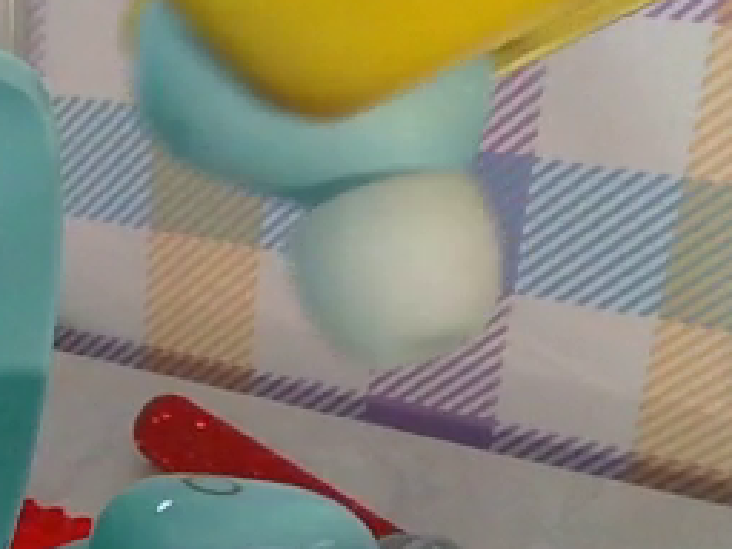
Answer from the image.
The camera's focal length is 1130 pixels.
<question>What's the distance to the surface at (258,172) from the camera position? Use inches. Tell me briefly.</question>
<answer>From the lens, the surface at (258,172) is about 2.8 in away.</answer>
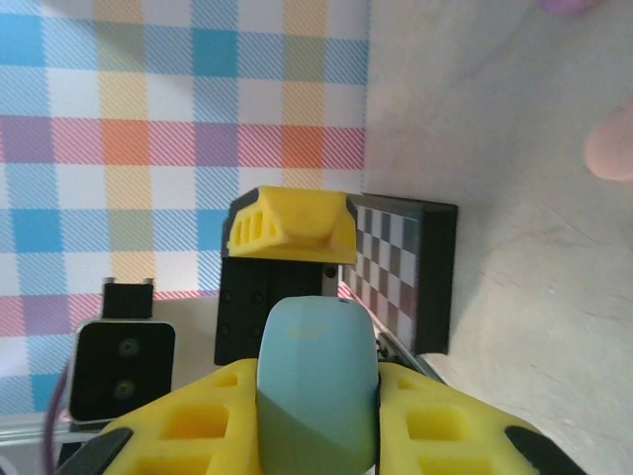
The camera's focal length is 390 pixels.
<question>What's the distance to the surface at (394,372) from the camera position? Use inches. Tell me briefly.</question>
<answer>From the lens, the surface at (394,372) is about 3.3 in away.</answer>
